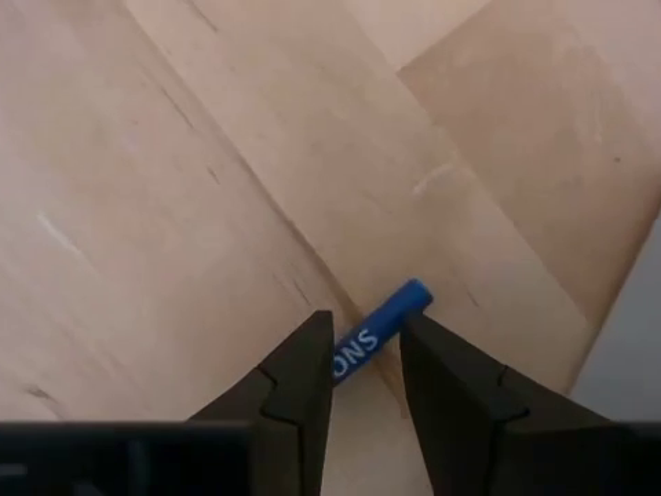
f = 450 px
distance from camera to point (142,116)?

It's about 11.7 cm away.

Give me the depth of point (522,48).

About 11.7 cm.

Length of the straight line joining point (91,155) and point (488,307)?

Roughly 11.1 cm in a straight line.

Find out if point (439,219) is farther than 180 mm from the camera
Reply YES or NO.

NO

